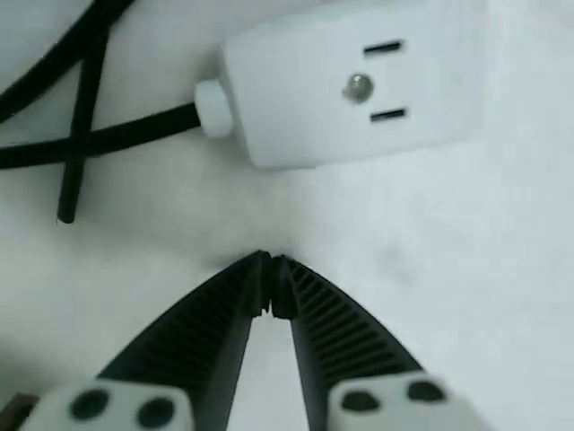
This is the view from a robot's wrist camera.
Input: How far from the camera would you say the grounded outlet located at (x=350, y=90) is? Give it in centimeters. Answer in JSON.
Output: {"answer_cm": 8.0}
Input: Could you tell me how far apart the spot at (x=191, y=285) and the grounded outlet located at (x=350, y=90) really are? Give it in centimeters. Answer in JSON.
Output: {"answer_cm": 7.9}
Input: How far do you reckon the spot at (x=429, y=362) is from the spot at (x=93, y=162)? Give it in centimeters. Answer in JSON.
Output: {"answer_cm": 12.2}
